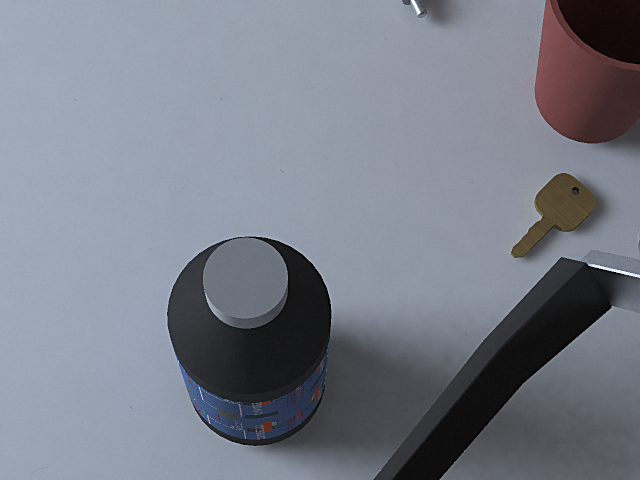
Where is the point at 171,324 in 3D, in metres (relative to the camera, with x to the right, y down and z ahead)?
(-0.057, 0.032, 0.508)

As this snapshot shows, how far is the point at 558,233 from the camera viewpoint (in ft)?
2.086

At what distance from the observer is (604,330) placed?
620mm

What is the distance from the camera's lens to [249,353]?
48.9cm

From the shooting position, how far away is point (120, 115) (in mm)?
652

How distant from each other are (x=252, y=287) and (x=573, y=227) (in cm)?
22.0

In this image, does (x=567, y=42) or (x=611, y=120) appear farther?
(x=611, y=120)

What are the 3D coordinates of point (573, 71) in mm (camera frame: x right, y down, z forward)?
(110, -73, 580)

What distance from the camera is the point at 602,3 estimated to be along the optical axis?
632 mm

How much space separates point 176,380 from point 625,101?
23.8 cm

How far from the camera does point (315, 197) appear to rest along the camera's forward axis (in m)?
0.640

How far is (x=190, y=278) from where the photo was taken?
0.505m

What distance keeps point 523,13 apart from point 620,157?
0.090 metres

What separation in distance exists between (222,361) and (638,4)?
276 millimetres

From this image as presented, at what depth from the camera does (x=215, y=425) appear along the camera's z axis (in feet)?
1.905

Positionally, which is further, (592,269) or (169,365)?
(169,365)

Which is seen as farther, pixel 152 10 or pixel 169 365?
pixel 152 10

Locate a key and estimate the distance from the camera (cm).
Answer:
[557,210], 63.6 cm
